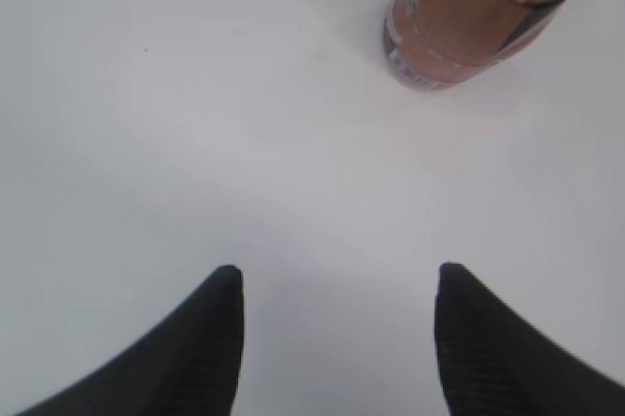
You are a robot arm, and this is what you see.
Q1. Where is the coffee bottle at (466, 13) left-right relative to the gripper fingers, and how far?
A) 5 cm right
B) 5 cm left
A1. A) 5 cm right

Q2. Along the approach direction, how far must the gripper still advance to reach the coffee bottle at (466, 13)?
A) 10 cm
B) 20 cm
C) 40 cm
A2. A) 10 cm

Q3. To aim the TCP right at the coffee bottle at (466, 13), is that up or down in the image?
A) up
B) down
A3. A) up

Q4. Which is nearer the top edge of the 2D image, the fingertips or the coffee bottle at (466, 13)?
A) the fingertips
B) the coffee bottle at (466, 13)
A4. B) the coffee bottle at (466, 13)

